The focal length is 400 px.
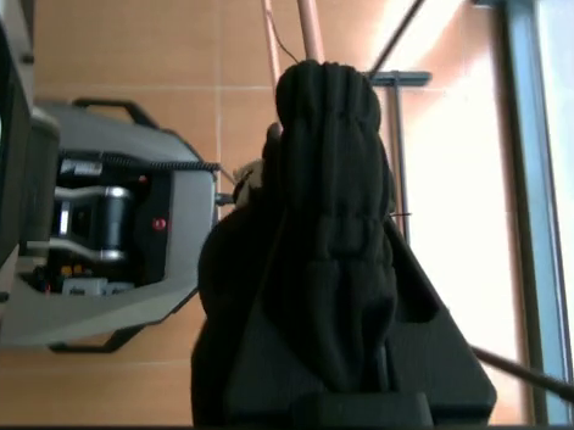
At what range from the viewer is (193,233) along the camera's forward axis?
37.09 inches

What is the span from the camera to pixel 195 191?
95.3 cm

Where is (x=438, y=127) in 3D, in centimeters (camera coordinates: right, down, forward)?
(49.0, -28.5, 125.0)

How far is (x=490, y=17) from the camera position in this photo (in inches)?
51.31

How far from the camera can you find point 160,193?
94.9 cm

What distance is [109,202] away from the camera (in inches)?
37.64

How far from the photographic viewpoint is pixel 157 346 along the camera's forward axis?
3.801ft

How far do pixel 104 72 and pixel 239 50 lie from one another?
41.8 cm

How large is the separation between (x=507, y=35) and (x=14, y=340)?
1.652 meters

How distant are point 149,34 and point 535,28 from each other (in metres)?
1.253

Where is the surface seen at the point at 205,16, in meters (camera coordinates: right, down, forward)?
(-0.258, -0.628, 1.243)

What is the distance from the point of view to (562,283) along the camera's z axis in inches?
46.04

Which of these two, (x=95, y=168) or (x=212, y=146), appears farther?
(x=212, y=146)

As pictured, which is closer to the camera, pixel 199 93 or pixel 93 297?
pixel 93 297

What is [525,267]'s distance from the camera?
1204 mm

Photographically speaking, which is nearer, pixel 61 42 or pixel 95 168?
pixel 95 168

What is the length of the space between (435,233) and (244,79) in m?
0.769

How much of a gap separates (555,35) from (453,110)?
0.378 meters

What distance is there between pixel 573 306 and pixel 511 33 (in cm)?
89.3

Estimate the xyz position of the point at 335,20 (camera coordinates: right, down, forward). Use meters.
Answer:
(0.158, -0.634, 1.263)

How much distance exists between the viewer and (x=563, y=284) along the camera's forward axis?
1168 millimetres
